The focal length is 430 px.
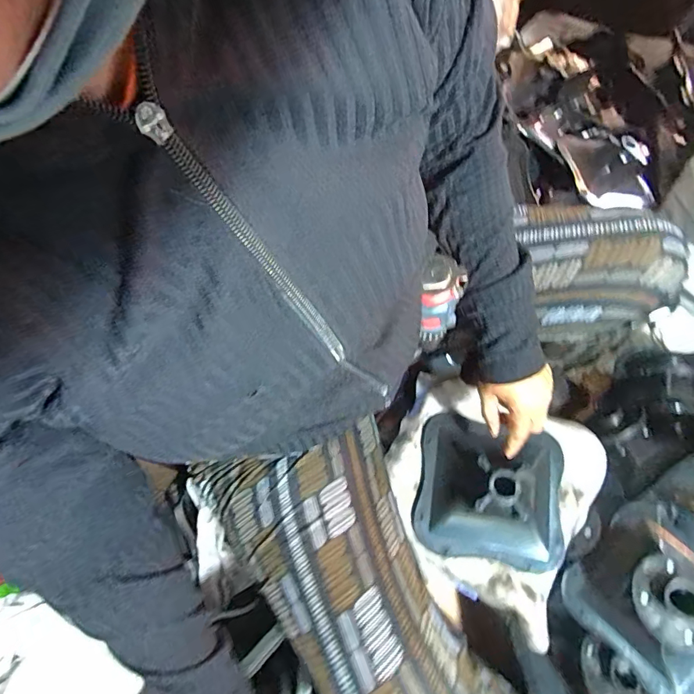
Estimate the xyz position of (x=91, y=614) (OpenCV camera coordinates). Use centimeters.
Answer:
(-18.8, 19.7, 31.3)

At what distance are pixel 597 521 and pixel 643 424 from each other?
0.680 feet

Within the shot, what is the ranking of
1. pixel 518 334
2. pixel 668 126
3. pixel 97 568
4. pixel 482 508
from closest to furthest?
pixel 97 568, pixel 518 334, pixel 482 508, pixel 668 126

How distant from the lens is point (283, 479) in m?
0.45

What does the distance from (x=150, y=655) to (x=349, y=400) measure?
26.6cm

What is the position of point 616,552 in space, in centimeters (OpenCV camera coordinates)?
(40.3, 30.7, 63.6)

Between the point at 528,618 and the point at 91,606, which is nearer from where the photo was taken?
the point at 91,606

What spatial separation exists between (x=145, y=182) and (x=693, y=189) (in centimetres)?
97.9

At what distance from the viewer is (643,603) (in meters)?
0.52

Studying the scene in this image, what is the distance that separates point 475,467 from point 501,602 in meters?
0.17

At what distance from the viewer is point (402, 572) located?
1.409ft

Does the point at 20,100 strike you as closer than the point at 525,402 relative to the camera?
Yes

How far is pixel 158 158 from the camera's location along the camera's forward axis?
0.487 ft

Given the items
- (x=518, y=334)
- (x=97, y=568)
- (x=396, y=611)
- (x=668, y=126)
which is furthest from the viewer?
(x=668, y=126)

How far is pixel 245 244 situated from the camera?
0.598 feet

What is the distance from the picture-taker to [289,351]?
9.11 inches

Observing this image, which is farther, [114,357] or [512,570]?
[512,570]

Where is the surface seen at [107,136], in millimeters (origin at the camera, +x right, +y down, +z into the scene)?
(-78, -69, 139)

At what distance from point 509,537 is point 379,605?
23.0cm

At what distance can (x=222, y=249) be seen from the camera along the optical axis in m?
0.18

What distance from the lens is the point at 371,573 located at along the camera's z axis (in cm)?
41.0

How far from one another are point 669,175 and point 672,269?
28.58 inches

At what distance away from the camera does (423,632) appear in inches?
15.53
